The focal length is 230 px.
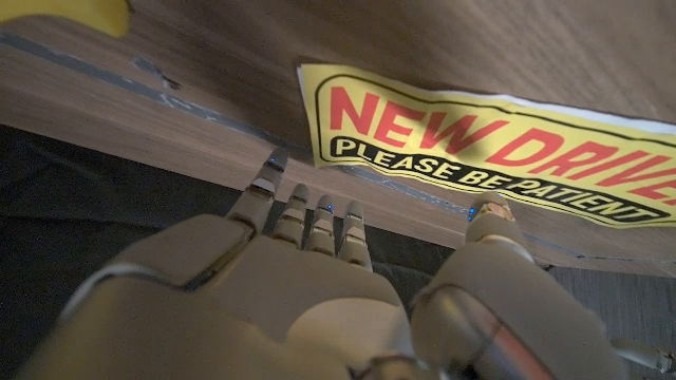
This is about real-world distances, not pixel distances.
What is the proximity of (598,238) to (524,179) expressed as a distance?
0.227m

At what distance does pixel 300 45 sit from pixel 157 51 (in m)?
0.073

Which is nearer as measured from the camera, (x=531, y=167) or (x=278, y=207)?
(x=531, y=167)

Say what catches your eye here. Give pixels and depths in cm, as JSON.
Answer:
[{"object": "sticker", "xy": [476, 148], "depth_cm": 13.1}]

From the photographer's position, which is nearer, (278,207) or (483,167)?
(483,167)

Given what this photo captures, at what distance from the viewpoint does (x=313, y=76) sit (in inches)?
4.16

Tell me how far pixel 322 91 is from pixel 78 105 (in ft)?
0.712

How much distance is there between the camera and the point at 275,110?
0.463 ft

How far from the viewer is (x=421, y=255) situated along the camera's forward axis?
1.911ft

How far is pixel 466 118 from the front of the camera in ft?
0.357

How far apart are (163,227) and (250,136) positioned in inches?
11.08

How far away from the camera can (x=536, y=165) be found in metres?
0.135

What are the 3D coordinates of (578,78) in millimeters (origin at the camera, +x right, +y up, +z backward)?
(79, 37, -78)

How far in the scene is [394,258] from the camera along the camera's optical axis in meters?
0.544

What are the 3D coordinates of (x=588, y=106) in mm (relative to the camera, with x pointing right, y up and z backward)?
(93, 32, -88)

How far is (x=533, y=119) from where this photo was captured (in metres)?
0.101

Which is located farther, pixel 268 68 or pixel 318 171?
pixel 318 171

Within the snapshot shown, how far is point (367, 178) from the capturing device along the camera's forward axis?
228 mm
